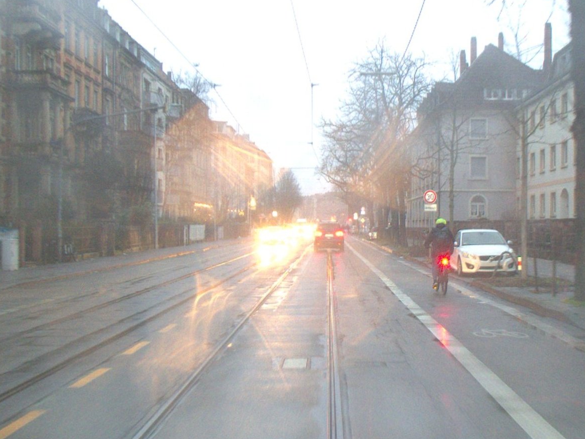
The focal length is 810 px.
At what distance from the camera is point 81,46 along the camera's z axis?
2237 inches

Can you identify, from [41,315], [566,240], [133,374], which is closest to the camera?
[133,374]

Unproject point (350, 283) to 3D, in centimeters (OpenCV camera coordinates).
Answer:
(266, 280, 3706)

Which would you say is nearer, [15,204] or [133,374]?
[133,374]

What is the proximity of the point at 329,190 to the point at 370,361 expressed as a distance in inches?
1099

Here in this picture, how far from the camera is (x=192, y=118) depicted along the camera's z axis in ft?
232

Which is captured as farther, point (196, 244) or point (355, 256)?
point (196, 244)

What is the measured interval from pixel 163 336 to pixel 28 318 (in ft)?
14.5

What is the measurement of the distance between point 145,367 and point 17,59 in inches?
1551

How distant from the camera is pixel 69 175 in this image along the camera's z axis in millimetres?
47651

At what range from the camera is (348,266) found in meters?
37.2

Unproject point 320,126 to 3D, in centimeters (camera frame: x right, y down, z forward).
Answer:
(202, -631, 5750)

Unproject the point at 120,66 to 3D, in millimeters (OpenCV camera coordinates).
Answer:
(-13805, -11770, 66310)

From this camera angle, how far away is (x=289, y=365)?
31.0 feet

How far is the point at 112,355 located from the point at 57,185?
37468 millimetres

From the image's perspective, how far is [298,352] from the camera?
10.3 metres

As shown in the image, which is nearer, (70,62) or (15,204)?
(15,204)

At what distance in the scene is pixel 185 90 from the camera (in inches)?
2687

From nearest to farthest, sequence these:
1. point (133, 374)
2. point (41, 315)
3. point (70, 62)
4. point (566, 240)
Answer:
point (133, 374)
point (41, 315)
point (566, 240)
point (70, 62)

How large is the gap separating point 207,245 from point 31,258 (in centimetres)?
4274

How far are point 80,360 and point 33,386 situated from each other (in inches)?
74.8

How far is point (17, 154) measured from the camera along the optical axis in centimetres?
4427

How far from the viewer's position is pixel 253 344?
37.0 ft
